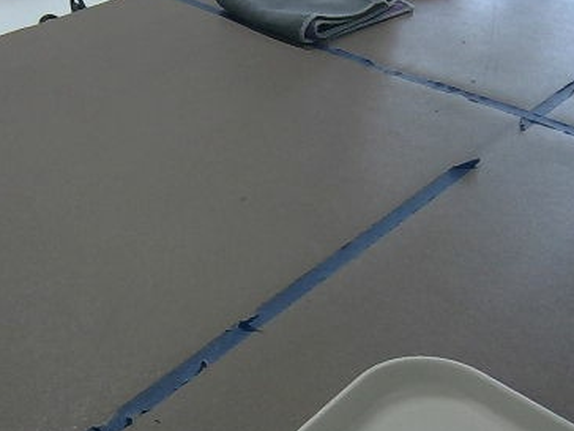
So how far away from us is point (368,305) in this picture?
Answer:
approximately 336 millimetres
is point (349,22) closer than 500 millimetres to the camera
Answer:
nope
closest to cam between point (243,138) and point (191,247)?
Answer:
point (191,247)
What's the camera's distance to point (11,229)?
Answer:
approximately 390 millimetres
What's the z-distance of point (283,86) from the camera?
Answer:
approximately 529 millimetres
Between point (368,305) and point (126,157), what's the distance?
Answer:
approximately 193 millimetres
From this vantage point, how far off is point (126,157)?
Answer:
approximately 451 millimetres
